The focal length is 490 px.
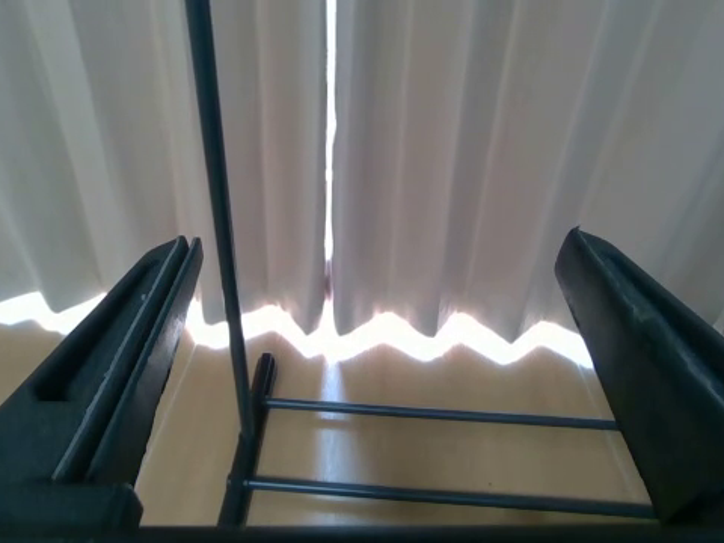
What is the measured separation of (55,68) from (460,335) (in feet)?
2.93

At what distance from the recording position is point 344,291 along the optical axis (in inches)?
38.40

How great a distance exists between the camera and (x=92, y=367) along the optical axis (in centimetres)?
12.9

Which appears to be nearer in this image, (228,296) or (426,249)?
(228,296)

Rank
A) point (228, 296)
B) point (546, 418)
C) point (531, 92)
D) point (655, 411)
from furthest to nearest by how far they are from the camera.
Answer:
point (546, 418) → point (531, 92) → point (228, 296) → point (655, 411)

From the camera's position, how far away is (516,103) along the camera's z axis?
2.518 feet

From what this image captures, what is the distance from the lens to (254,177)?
0.88 meters

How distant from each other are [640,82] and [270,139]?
589 mm

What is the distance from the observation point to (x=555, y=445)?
0.87 m

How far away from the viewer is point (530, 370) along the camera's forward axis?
39.32 inches

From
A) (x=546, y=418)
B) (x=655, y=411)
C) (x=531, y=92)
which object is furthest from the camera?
(x=546, y=418)

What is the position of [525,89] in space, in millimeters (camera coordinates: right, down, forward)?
(247, -278, 753)

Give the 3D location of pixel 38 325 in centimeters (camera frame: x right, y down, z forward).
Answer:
(-71.3, 11.8, 103.3)

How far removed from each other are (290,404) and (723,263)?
83.7 cm

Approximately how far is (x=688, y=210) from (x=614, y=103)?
244mm

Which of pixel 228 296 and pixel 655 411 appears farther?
pixel 228 296

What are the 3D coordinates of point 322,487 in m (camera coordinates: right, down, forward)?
(-0.066, 0.347, 0.780)

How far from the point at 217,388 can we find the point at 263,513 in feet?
0.86

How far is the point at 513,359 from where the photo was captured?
40.31 inches

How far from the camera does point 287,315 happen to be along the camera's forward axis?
1048 mm

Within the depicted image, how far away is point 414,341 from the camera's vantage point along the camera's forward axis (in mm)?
1037

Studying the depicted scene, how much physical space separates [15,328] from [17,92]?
0.52 meters

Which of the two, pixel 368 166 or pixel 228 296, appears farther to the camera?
pixel 368 166
